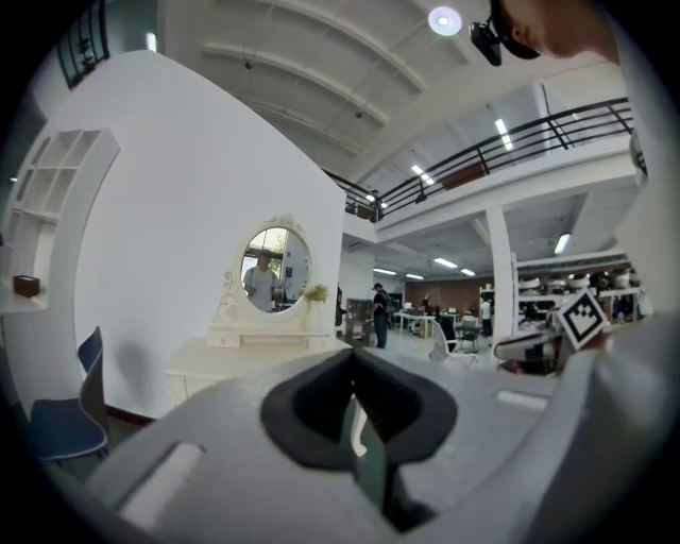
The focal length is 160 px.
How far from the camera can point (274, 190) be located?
3.971 feet

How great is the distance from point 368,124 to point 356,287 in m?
5.053

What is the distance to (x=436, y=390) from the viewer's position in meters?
0.054

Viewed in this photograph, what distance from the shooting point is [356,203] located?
4238 millimetres

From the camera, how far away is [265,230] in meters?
1.189

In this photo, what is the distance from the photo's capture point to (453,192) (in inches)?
92.09

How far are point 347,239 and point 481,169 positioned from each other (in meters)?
3.485

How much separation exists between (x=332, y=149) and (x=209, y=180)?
4.863 m

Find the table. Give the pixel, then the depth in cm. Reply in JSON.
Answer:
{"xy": [230, 366], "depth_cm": 63.6}

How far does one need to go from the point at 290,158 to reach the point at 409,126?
12.102ft

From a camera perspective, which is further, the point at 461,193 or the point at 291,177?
the point at 461,193

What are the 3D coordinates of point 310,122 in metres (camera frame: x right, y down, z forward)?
(-1.022, -4.253, 3.640)

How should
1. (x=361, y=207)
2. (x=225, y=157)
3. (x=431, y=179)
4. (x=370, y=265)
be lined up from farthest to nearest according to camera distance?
1. (x=370, y=265)
2. (x=361, y=207)
3. (x=431, y=179)
4. (x=225, y=157)

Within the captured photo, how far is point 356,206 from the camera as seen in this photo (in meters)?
4.159

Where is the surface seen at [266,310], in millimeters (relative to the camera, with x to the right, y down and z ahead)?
(-621, 326, 1151)

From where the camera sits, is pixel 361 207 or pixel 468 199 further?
pixel 361 207

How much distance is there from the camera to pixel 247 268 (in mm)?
1104

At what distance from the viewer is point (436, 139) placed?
3.105 metres
